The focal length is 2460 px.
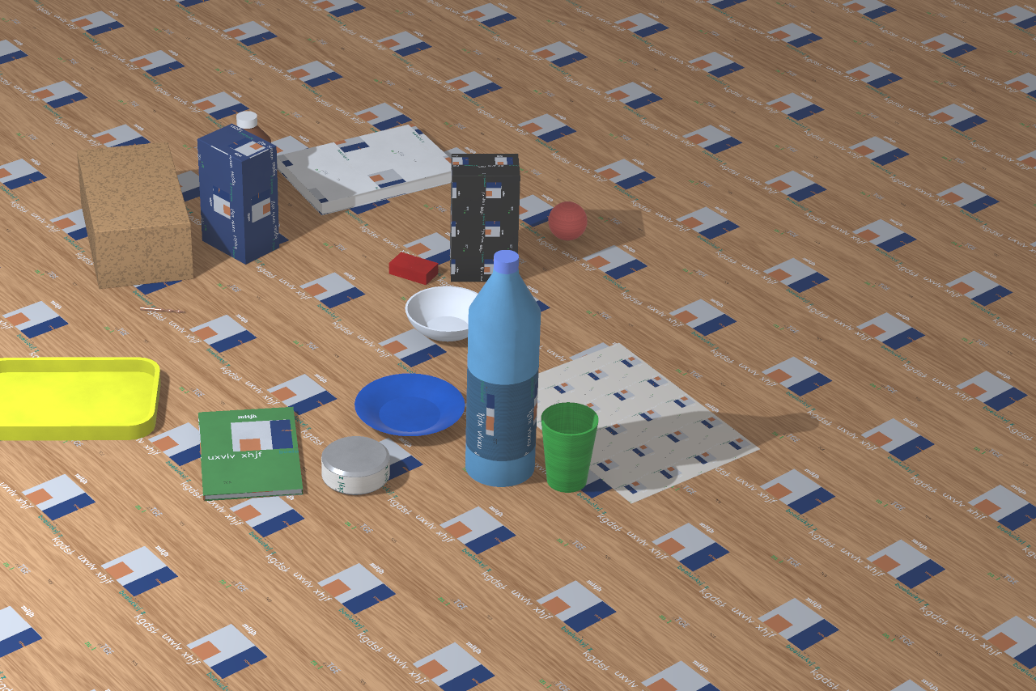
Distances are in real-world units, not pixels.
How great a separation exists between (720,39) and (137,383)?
4.469 ft

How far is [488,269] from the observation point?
3.465 metres

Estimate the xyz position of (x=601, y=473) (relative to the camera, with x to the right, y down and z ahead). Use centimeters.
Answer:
(10.6, 16.2, 310.2)

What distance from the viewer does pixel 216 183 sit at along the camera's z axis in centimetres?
346.6

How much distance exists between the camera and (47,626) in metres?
2.824

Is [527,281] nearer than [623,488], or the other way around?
[623,488]

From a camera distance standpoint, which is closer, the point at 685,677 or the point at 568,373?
the point at 685,677

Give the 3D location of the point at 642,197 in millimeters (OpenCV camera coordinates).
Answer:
(187, -223, 3691)

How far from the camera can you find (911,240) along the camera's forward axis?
360.6 cm

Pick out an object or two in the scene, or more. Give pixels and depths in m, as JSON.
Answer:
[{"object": "book", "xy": [366, 168], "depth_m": 3.696}, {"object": "bowl", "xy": [441, 312], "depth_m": 3.393}]

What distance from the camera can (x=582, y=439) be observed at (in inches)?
118.70

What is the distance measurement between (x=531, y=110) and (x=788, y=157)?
1.378 ft

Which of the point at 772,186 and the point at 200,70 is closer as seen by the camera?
the point at 772,186

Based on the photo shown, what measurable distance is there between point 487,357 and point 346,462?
23.2 cm

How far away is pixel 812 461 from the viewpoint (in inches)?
123.52

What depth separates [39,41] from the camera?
4.065 metres

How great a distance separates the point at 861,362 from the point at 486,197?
562 millimetres

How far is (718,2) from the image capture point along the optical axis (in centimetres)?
426.3
